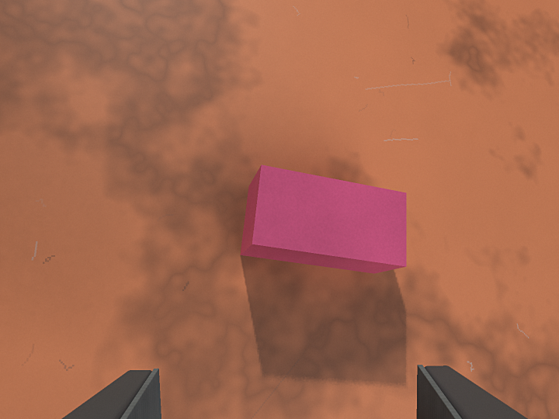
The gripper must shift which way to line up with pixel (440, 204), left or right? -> Right
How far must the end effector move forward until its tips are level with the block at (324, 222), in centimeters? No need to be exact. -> 4 centimeters
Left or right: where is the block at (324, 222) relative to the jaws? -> Right
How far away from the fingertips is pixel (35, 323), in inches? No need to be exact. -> 3 inches
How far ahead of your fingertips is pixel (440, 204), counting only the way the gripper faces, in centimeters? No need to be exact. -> 8 centimeters
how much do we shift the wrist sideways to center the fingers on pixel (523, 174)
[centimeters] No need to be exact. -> Right 12 centimeters
